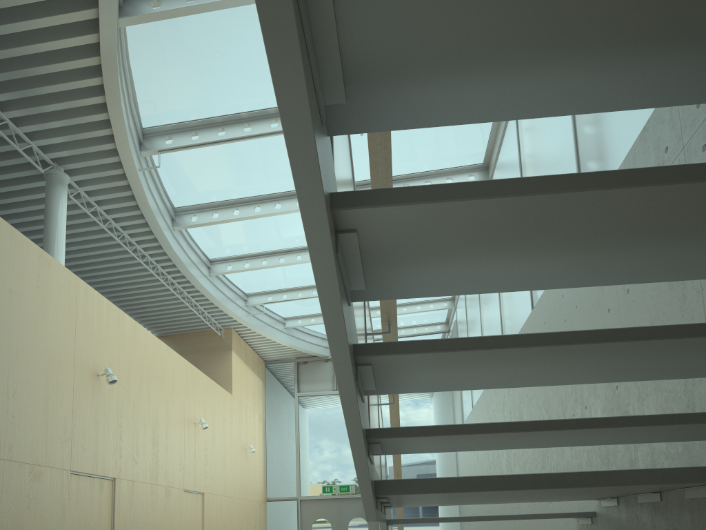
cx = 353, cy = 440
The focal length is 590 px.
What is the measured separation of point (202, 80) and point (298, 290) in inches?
227

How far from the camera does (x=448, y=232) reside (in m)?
1.26

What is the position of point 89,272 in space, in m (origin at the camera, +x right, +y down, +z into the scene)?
(-3.99, -2.55, 8.88)

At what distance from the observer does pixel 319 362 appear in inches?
590

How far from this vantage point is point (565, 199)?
3.76ft

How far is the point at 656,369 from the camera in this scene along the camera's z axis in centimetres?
186

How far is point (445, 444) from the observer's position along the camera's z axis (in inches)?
89.5

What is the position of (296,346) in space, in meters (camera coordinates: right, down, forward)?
(-1.33, -2.20, 13.74)

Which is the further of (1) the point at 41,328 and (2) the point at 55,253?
(2) the point at 55,253

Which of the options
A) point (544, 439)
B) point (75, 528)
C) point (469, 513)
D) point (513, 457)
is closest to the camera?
point (544, 439)

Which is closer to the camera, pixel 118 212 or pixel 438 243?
pixel 438 243

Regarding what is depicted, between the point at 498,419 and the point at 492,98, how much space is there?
726cm

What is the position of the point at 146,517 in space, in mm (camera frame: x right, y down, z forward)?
(-2683, 1005, 7612)

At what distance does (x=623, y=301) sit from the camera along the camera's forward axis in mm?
3546

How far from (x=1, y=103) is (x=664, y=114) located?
5565 millimetres

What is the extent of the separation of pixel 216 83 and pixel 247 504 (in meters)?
8.37

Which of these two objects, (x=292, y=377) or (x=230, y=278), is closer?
(x=230, y=278)

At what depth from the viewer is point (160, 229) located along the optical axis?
7.71 meters

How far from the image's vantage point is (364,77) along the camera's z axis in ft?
3.35

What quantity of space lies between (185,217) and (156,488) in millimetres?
3845

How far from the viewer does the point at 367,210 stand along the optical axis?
3.80ft

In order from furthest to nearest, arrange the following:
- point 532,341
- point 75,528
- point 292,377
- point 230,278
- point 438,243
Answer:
1. point 292,377
2. point 230,278
3. point 75,528
4. point 532,341
5. point 438,243

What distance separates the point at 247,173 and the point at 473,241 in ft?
23.5
